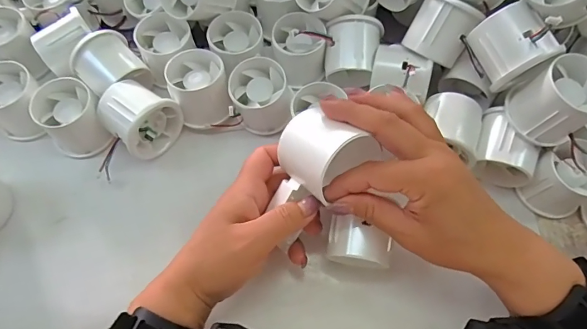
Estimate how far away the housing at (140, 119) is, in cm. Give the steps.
Edge pixels: (99, 100), (176, 139)
True size ≈ 7.7 cm
Apparent size = √((176 − 99)² + (139 − 100)²) = 86 px
Focal length ≈ 420 px
Depth = focal length × true size ÷ apparent size = 420 × 7.7 ÷ 86 = 37.6 cm
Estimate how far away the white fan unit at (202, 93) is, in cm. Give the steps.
Edge pixels: (198, 48), (198, 129)
True size ≈ 7.4 cm
Apparent size = 129 − 48 = 81 px
Depth = focal length × true size ÷ apparent size = 420 × 7.4 ÷ 81 = 38.4 cm
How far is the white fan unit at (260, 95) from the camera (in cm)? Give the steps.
Edge pixels: (260, 56), (260, 135)
True size ≈ 7.3 cm
Apparent size = 135 − 56 = 79 px
Depth = focal length × true size ÷ apparent size = 420 × 7.3 ÷ 79 = 38.8 cm
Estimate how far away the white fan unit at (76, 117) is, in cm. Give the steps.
Edge pixels: (41, 85), (101, 151)
True size ≈ 8.1 cm
Apparent size = √((101 − 41)² + (151 − 85)²) = 89 px
Depth = focal length × true size ÷ apparent size = 420 × 8.1 ÷ 89 = 38.2 cm
